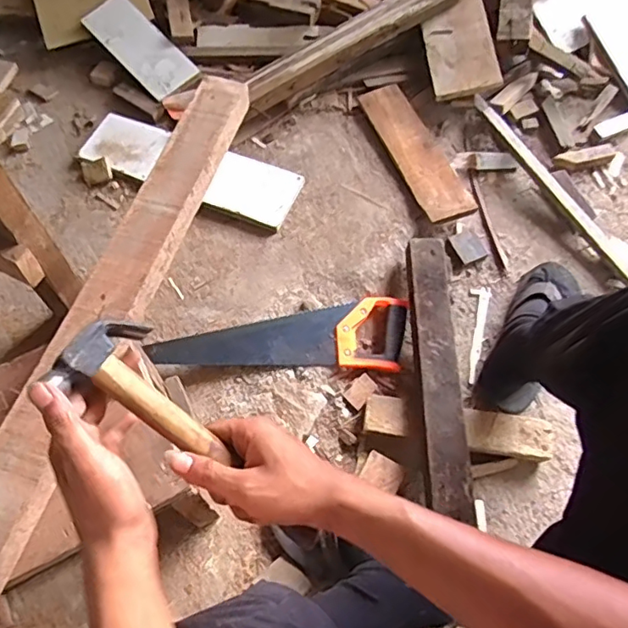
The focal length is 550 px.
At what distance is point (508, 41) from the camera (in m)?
1.060

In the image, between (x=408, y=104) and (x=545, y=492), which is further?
(x=408, y=104)

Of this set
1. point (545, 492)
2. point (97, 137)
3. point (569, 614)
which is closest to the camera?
point (569, 614)

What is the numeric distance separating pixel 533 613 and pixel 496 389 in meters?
0.504

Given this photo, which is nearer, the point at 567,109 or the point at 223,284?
the point at 223,284

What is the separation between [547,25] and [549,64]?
128mm

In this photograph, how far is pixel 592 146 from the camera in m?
1.054

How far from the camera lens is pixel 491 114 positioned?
1042mm

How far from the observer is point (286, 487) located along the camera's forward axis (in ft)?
1.296

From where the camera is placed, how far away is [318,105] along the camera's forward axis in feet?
3.573

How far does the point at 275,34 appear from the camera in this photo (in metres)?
1.124

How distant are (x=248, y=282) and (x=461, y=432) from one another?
40.1 centimetres

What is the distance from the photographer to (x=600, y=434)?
474 millimetres

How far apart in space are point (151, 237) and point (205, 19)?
688mm

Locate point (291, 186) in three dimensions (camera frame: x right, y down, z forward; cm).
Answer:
(-3.9, -22.2, 95.8)

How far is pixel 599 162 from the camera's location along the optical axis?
1048 mm

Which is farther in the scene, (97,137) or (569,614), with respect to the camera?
(97,137)

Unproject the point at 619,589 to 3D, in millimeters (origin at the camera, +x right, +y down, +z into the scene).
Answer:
(190, 172, 347)

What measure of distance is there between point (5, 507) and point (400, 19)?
1.008 m

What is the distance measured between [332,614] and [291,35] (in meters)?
1.042

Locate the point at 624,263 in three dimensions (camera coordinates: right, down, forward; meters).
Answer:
(0.530, -0.087, 0.964)

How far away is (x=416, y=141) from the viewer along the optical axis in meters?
1.015

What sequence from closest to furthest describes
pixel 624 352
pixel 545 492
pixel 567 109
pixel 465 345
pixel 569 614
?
pixel 569 614
pixel 624 352
pixel 545 492
pixel 465 345
pixel 567 109
